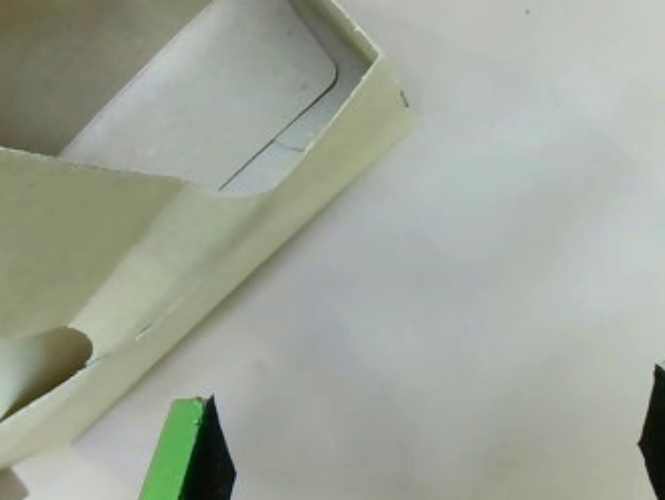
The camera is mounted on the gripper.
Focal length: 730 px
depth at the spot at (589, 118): 9 inches
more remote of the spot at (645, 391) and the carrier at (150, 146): the carrier at (150, 146)
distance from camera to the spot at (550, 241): 9 inches
